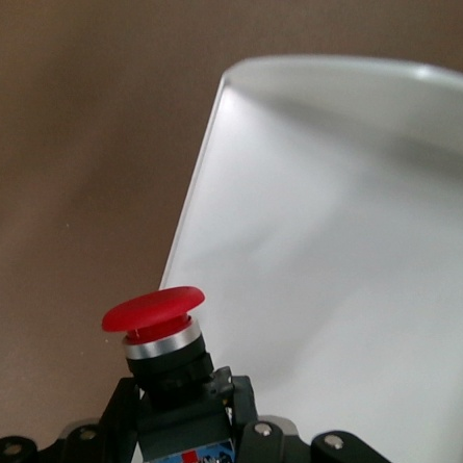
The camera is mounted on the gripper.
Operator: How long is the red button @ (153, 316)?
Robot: Roughly 0.036m
